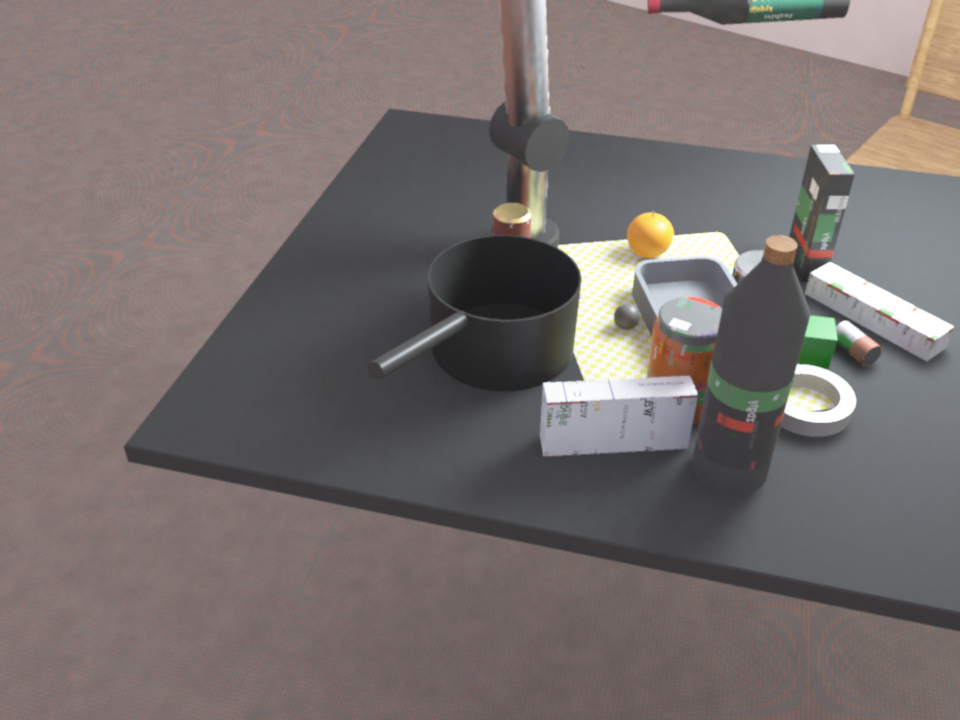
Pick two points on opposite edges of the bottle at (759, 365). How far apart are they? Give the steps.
Real size: about 8.5 cm
Opposite edges: (713, 353), (794, 375)
Size in pixels = sqrt((794 - 713)^2 + (375 - 353)^2) = 84 px
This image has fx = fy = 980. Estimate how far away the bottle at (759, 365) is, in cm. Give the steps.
Depth = focal length * real size / size in pixels = 980 * 8.5 / 84 = 99.2 cm
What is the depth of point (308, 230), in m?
1.574
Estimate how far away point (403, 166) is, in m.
1.745
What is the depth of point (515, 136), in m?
1.380
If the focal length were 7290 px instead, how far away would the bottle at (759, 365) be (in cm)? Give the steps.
Depth = focal length * real size / size in pixels = 7290 * 8.5 / 84 = 737.7 cm
